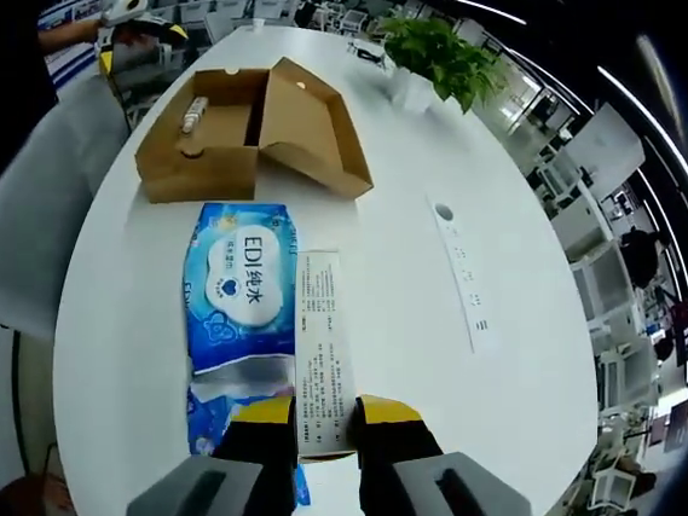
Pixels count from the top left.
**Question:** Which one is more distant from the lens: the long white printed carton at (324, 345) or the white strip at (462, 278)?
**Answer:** white strip

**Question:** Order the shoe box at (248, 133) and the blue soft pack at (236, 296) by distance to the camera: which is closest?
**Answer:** blue soft pack

